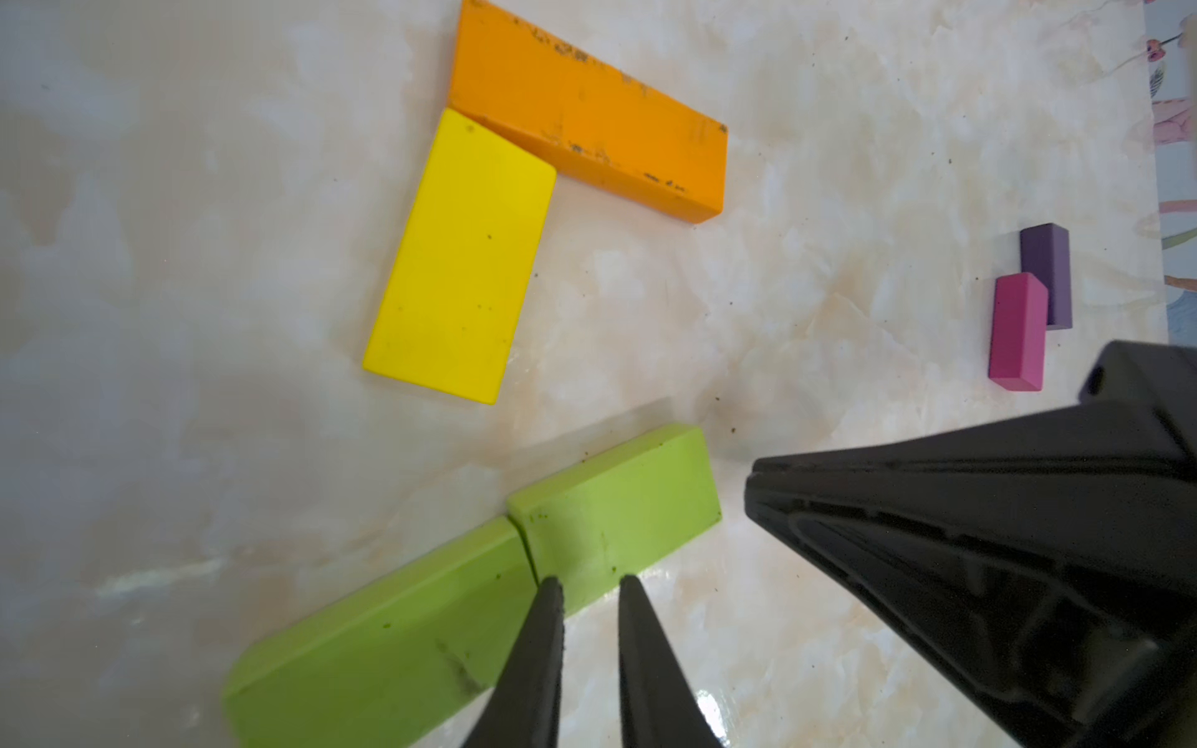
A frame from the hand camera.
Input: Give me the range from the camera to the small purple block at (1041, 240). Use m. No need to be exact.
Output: Depth: 0.26 m.
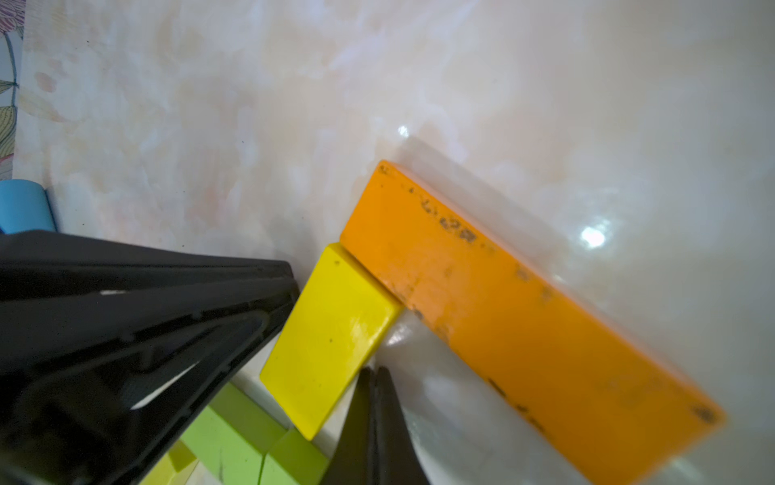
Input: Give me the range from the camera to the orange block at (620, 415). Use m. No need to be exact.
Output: Depth: 0.06 m.
